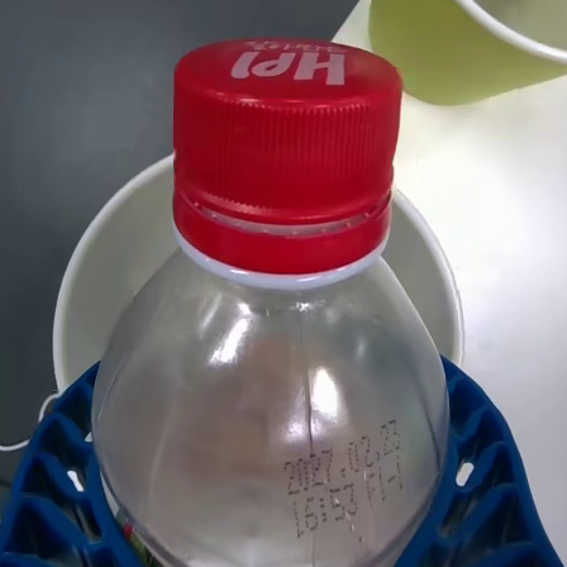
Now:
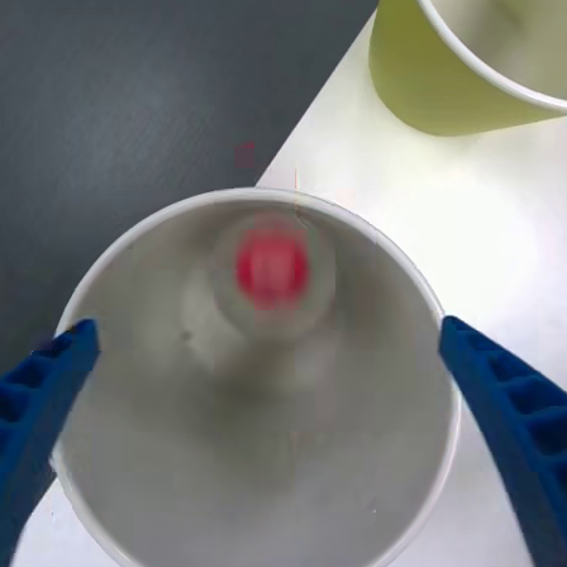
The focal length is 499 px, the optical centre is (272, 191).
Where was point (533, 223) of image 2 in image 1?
[530, 193]
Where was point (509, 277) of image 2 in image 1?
[507, 247]
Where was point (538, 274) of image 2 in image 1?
[535, 243]
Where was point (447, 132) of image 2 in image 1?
[446, 101]
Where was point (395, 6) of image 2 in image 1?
out of view
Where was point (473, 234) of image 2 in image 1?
[472, 205]
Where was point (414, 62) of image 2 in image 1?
[417, 23]
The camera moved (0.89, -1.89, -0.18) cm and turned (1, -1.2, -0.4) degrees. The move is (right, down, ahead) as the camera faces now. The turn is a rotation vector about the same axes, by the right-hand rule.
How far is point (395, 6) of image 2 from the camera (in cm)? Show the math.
In image 1: out of view, so can't triangulate
Depth ≈ 30.9 cm
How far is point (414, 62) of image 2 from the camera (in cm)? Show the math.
In image 1: (417, 23)
Lens distortion: small
With the camera's turn undone = (417, 23) rotated by (-1, 1.2, 0.4) degrees = (429, 33)
Shift in y = 33 − 62 = -29 px
Pixels from centre = 33 − 191 = -158 px
Depth = (focal length × move down − pixels from centre × move ahead) ÷ shift = (499 × (-1.89) − (-158) × (-0.18)) ÷ (-29) = (-943.11 − 28.44) ÷ (-29) = -971.55 ÷ (-29) = 33.5 cm
